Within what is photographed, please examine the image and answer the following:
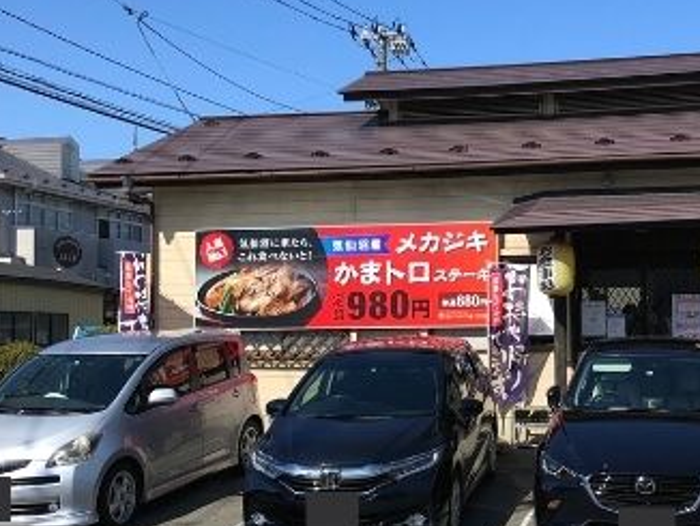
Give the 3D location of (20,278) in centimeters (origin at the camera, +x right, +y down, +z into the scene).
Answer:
(-1015, 47, 3447)

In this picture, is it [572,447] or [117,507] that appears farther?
[117,507]

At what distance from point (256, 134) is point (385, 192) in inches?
125

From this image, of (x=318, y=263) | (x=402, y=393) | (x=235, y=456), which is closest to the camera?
(x=402, y=393)

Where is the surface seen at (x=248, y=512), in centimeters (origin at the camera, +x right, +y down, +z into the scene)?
(-81, 201, 877)

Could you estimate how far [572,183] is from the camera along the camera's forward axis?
13.9 m

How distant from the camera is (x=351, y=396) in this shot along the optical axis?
981 cm

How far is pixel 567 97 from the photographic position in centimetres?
1601

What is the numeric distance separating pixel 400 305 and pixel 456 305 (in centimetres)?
76

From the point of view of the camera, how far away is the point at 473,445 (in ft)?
32.4

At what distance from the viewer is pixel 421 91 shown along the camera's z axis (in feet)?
53.9

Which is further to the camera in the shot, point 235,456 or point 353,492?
point 235,456

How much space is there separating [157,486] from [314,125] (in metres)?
8.17

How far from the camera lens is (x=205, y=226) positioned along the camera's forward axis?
15287mm

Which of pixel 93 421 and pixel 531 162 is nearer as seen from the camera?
pixel 93 421

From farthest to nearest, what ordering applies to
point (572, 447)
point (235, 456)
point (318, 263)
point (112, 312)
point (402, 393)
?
point (112, 312), point (318, 263), point (235, 456), point (402, 393), point (572, 447)

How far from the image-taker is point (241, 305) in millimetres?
15024

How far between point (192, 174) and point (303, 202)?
1550 mm

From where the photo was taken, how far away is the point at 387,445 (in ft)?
28.2

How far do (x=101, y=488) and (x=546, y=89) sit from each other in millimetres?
9333

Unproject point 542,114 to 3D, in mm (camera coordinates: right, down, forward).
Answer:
(2899, -2238, 15924)

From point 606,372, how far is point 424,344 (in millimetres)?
1909

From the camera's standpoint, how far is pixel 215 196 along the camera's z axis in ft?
50.1
